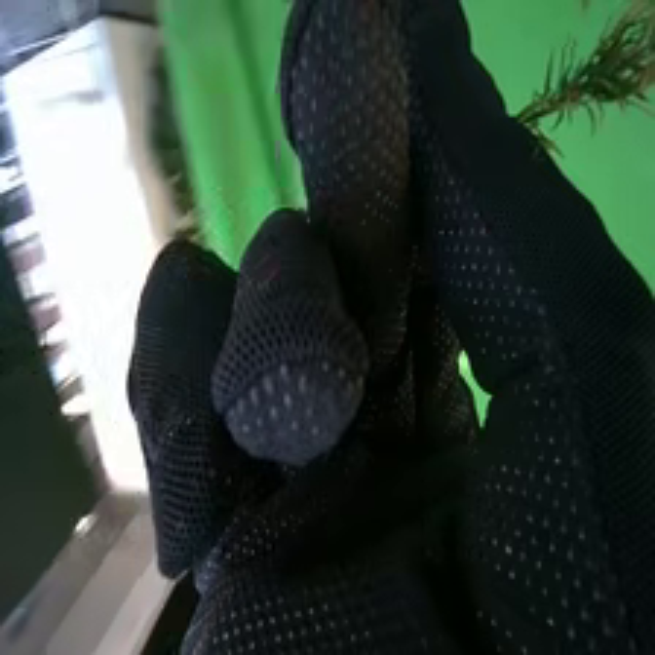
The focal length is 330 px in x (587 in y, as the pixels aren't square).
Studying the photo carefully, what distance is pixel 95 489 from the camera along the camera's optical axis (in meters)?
0.679

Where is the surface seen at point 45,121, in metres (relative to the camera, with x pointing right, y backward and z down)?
(-2.305, -2.646, -0.924)

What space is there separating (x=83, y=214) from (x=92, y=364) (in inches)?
31.57

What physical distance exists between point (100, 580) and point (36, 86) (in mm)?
2422

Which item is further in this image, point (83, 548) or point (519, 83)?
point (83, 548)

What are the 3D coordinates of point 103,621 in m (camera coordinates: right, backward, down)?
(-1.923, -2.773, 1.415)

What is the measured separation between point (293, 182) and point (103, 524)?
356.6 centimetres

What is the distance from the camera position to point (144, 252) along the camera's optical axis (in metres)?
2.786

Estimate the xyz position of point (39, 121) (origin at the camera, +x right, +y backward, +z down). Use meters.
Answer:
(-2.359, -2.654, -0.927)

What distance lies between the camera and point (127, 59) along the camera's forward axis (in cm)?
264.5

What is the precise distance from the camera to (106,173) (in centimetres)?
266.2

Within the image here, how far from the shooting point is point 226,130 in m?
0.887

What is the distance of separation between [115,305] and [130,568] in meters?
1.384

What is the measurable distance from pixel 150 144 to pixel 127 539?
217.2 cm

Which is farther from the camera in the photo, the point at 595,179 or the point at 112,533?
the point at 112,533

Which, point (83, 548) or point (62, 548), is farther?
point (83, 548)

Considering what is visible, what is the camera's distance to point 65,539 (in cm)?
62.7

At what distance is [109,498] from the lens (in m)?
3.535

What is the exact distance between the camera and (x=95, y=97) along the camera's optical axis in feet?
8.402

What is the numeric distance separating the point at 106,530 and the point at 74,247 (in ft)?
5.311

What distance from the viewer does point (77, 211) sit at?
2.754 meters
